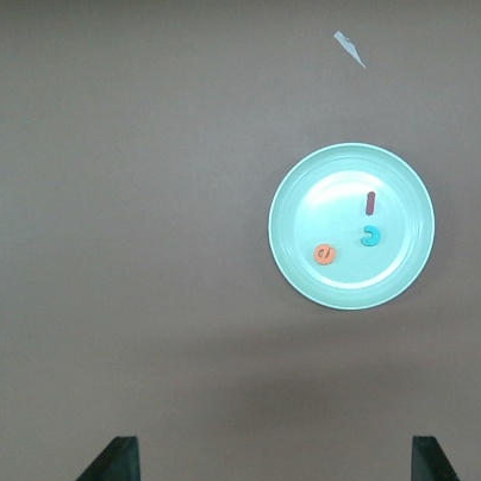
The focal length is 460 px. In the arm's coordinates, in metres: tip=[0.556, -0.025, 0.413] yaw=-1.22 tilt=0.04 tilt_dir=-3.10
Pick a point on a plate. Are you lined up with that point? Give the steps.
Plate: pixel (351, 218)
Where the gripper would land: (301, 281)
Gap right in the image ≈ 0.062 m
Gap up in the image ≈ 0.074 m
Image right, in the arm's axes = (cos(yaw), sin(yaw)) = (cos(-1.22), sin(-1.22)) = (0.344, -0.939)
Image up, in the arm's axes = (-sin(yaw), cos(yaw)) = (0.939, 0.344)
Move = gap right × image right + gap up × image up = 0.062 × (0.344, -0.939) + 0.074 × (0.939, 0.344) = (0.091, -0.033) m
New position = tip + move = (0.556, -0.025) + (0.091, -0.033) = (0.647, -0.058) m
Length of the move = √(0.091² + (-0.033)²) = 0.097 m
Lined up (within 0.02 m)? 0.097 ≥ 0.02, so no
